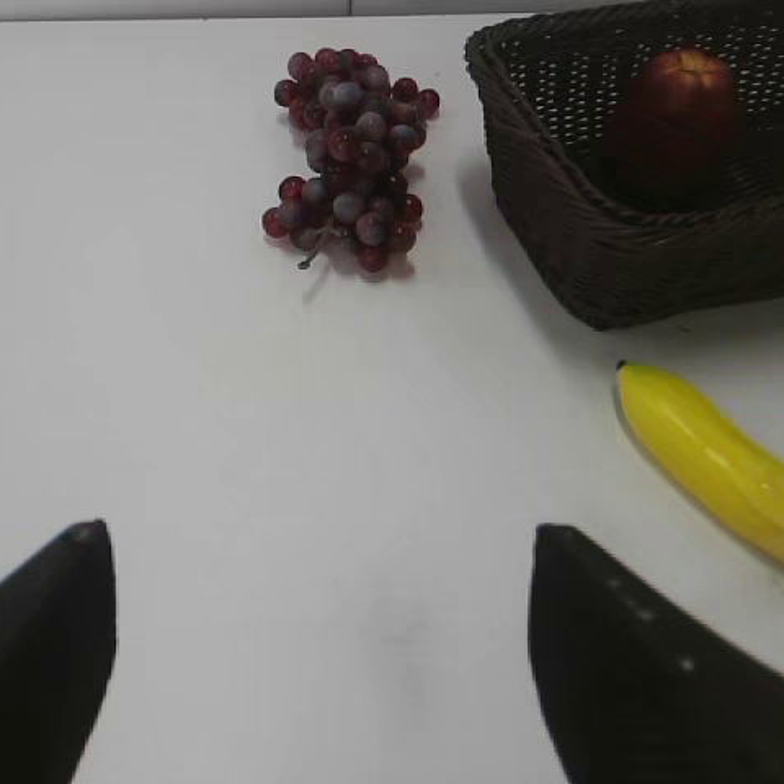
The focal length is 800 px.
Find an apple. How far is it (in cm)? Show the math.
Position in the image: (673, 126)
Endpoints: (624, 97), (724, 155)
Size in the image = sqrt((724 - 624)^2 + (155 - 97)^2) = 116 px
Real size ≈ 6.7 cm
Distance = focal length * real size / size in the image = 800 * 6.7 / 116 = 46.2 cm
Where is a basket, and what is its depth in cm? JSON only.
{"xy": [623, 265], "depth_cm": 40.1}
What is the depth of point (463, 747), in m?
0.32
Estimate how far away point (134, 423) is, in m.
0.41
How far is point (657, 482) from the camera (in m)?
0.40
